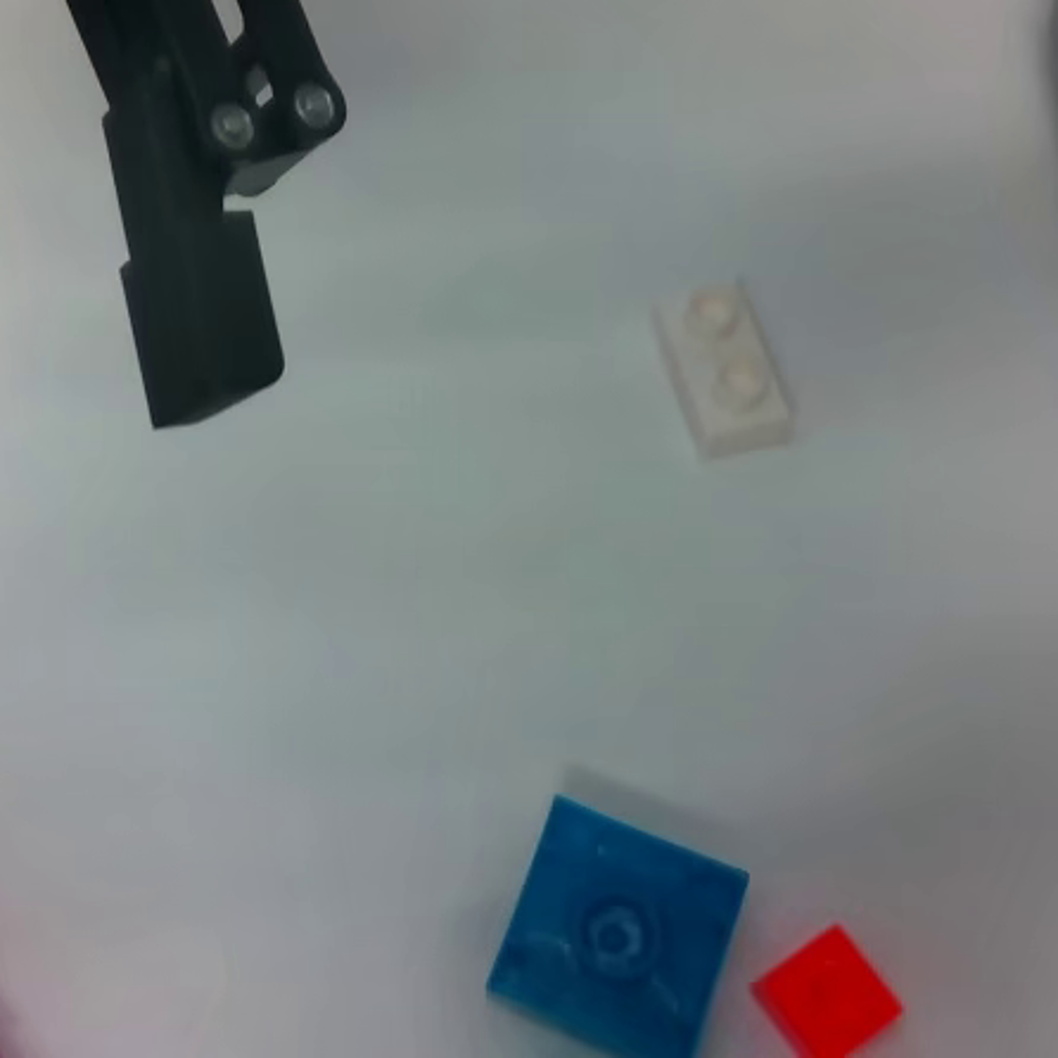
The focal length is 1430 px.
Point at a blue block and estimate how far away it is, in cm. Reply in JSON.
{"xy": [620, 933], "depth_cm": 22.1}
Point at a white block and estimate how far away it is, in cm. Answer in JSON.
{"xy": [715, 352], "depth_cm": 27.0}
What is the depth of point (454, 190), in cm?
29.7
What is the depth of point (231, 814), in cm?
24.1
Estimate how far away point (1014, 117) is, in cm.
29.8
